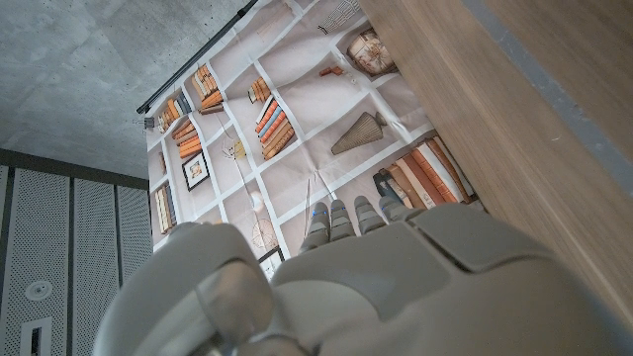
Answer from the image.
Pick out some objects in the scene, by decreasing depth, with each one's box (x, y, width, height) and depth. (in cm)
bookshelf print backdrop: [147, 0, 287, 273], 63.2 cm
light wooden panel: [360, 0, 273, 326], 25.3 cm

